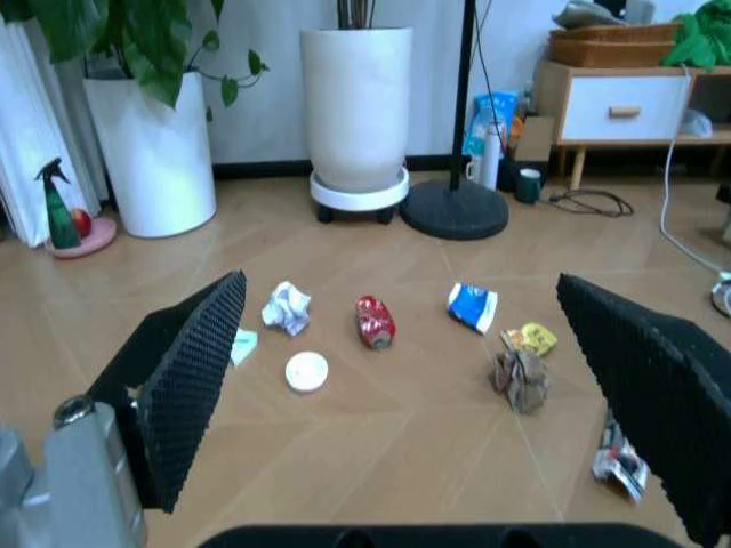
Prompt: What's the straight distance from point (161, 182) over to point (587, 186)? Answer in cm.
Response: 174 centimetres.

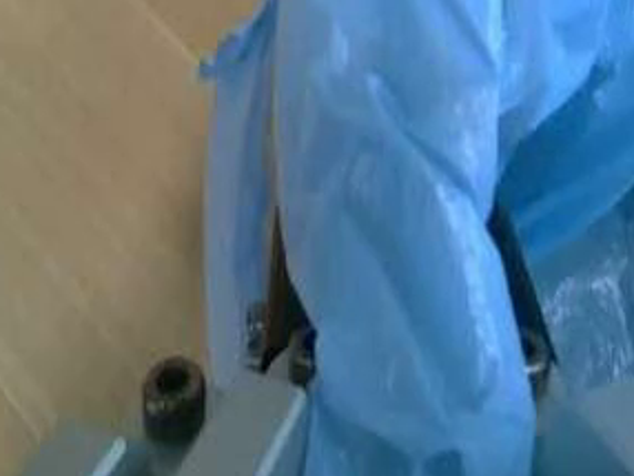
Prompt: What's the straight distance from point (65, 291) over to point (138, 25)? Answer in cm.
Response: 10 centimetres.

